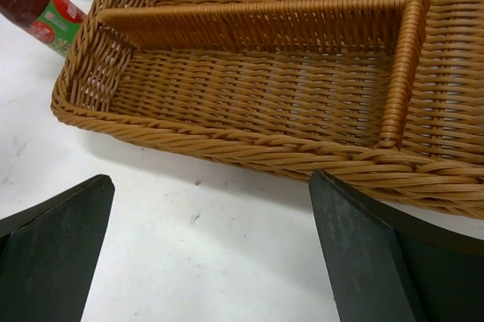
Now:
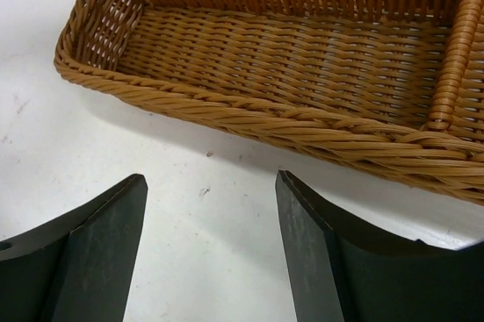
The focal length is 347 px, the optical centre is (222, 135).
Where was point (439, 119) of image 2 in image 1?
[387, 138]
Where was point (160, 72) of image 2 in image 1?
[149, 109]
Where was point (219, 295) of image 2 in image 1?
[212, 316]
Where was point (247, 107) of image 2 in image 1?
[225, 137]
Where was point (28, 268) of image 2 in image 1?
on the gripper
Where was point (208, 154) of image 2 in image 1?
[196, 183]
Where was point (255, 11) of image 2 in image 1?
[232, 50]
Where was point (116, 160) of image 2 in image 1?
hidden
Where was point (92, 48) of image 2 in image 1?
[86, 91]
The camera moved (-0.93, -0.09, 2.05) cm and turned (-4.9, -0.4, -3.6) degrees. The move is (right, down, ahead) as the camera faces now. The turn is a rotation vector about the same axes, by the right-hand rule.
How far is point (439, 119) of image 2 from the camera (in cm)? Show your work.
Same point in image 1: (387, 138)
Lens distortion: small
With the camera's turn undone = (387, 138) rotated by (4.9, 0.4, 3.6) degrees = (391, 119)
Disparity in x = 391 − 439 = -48 px
Pixels from centre = 391 − 222 = 169 px
Depth = (focal length × move right − pixels from centre × move ahead) / disparity = (347 × (-0.93) − 169 × 2.05) / (-48) = (-322.71 − 346.45) / (-48) = -669.16 / (-48) = 13.9 cm
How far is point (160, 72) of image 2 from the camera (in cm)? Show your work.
Same point in image 1: (149, 109)
Lens distortion: small
With the camera's turn undone = (149, 109) rotated by (4.9, 0.4, 3.6) degrees = (153, 74)
Disparity in x = 153 − 160 = -7 px, too small to triangulate
Estimated depth ≈ 28.6 cm
